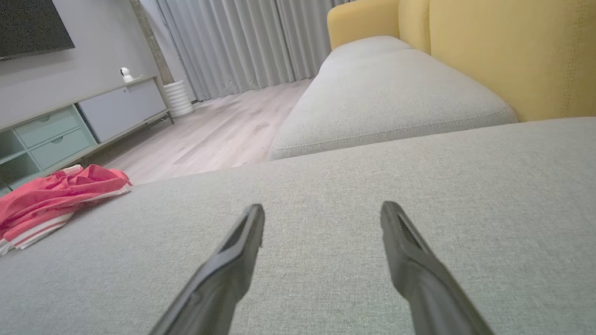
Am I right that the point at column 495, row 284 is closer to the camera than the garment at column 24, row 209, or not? Yep.
